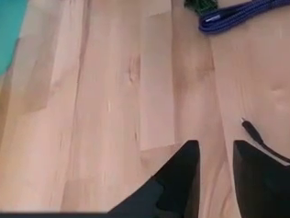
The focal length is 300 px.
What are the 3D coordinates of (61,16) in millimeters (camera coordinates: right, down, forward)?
(-132, -149, 497)

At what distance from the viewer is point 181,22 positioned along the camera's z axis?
37.8 cm

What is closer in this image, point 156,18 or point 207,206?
point 207,206

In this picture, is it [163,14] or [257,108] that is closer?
[257,108]

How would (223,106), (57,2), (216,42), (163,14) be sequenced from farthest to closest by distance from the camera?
(57,2) → (163,14) → (216,42) → (223,106)

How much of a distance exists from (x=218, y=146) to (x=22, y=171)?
24.3cm

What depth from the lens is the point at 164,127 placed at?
32.3cm

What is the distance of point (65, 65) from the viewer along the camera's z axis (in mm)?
439

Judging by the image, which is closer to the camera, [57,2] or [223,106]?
[223,106]

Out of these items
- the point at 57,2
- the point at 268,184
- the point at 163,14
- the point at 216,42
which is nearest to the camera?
the point at 268,184

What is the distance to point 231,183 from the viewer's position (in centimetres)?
26.5

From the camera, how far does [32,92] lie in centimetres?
44.4

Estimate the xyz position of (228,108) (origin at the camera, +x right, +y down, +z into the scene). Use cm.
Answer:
(8.7, -0.1, 29.8)

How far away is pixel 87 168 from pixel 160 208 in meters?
0.295

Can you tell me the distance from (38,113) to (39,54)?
105 mm

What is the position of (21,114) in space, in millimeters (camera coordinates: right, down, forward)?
(-165, 7, 433)

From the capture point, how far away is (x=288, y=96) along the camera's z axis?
27.4 cm

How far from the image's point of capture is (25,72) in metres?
0.472

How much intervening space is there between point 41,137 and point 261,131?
0.888ft

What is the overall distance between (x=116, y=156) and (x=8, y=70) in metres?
0.261

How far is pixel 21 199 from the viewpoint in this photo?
0.368m

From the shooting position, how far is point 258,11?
0.326 meters

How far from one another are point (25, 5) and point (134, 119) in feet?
1.118
